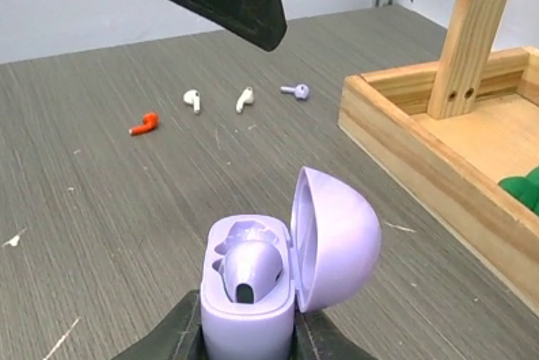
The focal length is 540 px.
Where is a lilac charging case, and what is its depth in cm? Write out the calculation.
Location: (268, 271)
Endpoints: (205, 346), (350, 188)
Size in the image = sqrt((350 - 205)**2 + (346 - 188)**2) = 214 px
True size ~ 4.6 cm
Distance = focal length * true size / size in the image = 540 * 4.6 / 214 = 11.6 cm
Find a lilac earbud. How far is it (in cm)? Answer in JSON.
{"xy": [300, 91], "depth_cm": 56.3}
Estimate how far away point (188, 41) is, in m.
0.669
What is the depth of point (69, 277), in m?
0.364
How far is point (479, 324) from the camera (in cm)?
34.6
